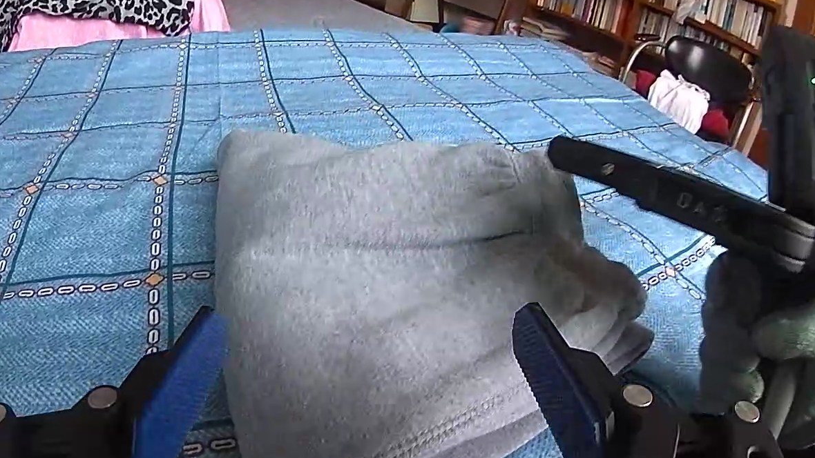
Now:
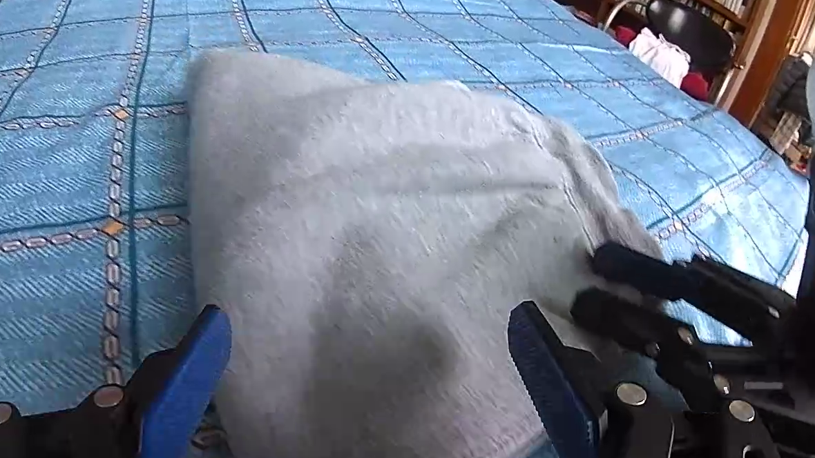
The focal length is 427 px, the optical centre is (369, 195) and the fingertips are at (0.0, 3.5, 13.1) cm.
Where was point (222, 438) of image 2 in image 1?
[234, 444]
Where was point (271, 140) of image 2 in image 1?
[286, 213]
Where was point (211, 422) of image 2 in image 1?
[226, 433]
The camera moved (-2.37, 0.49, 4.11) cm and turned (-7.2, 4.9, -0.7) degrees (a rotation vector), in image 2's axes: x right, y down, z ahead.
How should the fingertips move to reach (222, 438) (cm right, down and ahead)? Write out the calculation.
Same point in image 1: (234, 444)
Lens distortion: too large to triangulate
Estimated depth ≈ 13.3 cm
Right of the camera ≈ -5.5 cm
Down from the camera ≈ 9.1 cm
From the fingertips = (right, down, depth) − fingertips = (-5.5, 9.1, 13.3) − (0.0, 3.5, 13.1) = (-5.5, 5.6, 0.2) cm
Would the fingertips close on that exact spot? no
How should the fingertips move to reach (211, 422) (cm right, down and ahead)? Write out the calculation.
Same point in image 1: (226, 433)
Lens distortion: too large to triangulate
Estimated depth ≈ 13.6 cm
Right of the camera ≈ -6.0 cm
Down from the camera ≈ 8.6 cm
From the fingertips = (right, down, depth) − fingertips = (-6.0, 8.6, 13.6) − (0.0, 3.5, 13.1) = (-6.0, 5.1, 0.5) cm
Would the fingertips close on that exact spot? no
